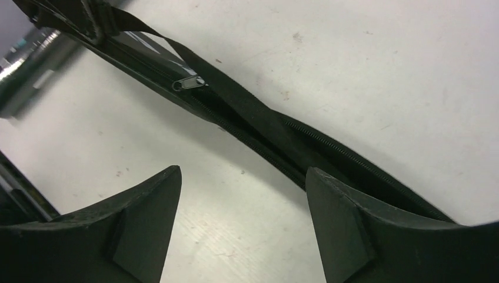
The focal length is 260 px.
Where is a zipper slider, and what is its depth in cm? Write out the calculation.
Pixel: (193, 82)
Edges: (171, 86), (203, 79)
Size in pixels = √((203 − 171)² + (86 − 79)²) = 33 px
Actual size ≈ 2.7 cm
Depth = focal length × actual size ÷ size in pixels = 260 × 2.7 ÷ 33 = 21.3 cm
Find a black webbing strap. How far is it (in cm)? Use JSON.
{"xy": [85, 17], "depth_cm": 18.6}
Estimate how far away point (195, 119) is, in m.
0.397
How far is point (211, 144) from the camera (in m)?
0.380
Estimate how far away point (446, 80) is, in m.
0.332
